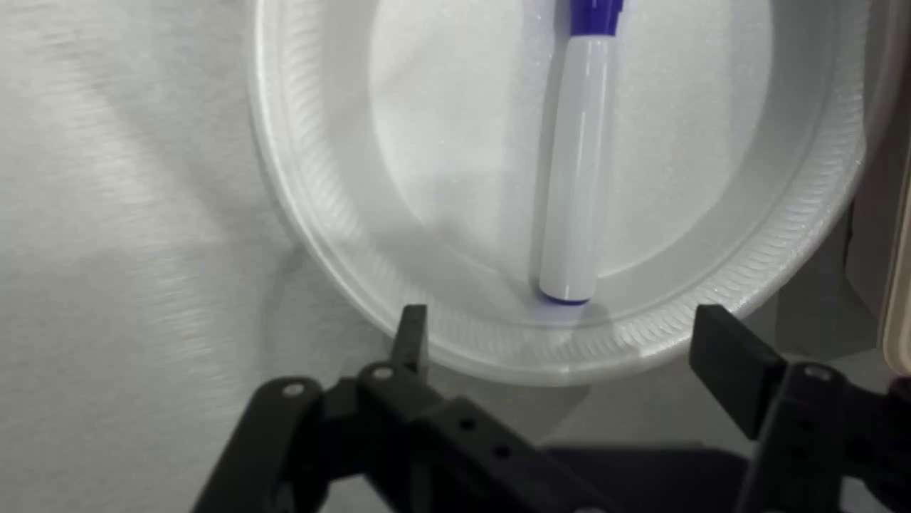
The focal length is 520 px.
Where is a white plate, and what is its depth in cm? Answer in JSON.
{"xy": [491, 359], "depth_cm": 21.4}
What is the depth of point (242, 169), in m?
0.18
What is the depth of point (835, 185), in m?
0.20
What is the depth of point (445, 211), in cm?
20.2
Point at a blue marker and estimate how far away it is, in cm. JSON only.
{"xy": [578, 170], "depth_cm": 20.4}
